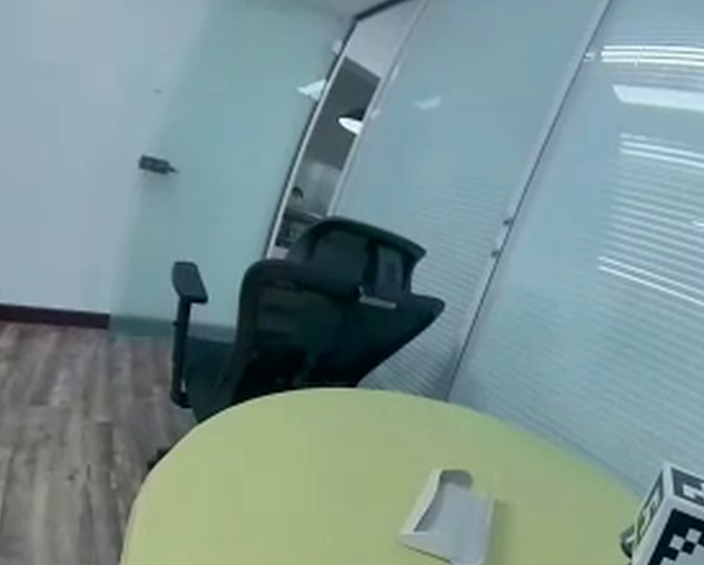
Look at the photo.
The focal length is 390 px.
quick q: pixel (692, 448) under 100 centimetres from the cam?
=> yes
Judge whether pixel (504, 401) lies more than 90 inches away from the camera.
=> no
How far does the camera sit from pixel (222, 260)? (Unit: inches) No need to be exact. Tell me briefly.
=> Along the camera's viewing axis, pixel (222, 260) is 109 inches out.
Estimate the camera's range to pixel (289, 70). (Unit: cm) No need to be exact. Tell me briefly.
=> In camera coordinates, pixel (289, 70) has a depth of 265 centimetres.
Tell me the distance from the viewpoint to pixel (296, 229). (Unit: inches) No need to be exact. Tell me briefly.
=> Pixel (296, 229) lies at roughly 115 inches from the camera.
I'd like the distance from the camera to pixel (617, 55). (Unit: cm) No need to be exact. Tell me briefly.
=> The estimated depth of pixel (617, 55) from the camera is 90 centimetres.
